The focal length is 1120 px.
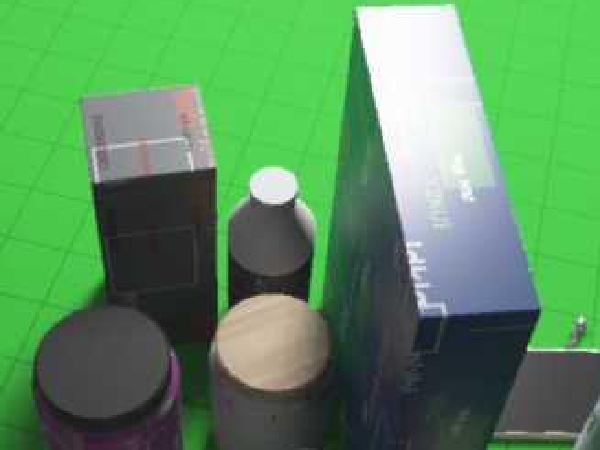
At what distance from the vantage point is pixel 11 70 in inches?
37.04

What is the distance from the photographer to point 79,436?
24.21 inches

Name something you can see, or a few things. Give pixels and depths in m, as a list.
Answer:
- box (156, 206): 0.660 m

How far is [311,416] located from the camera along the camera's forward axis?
0.68 metres

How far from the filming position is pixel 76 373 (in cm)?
61.9

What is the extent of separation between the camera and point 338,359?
0.74m

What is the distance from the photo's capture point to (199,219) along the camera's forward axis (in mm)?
678

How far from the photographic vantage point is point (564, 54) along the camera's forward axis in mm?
988
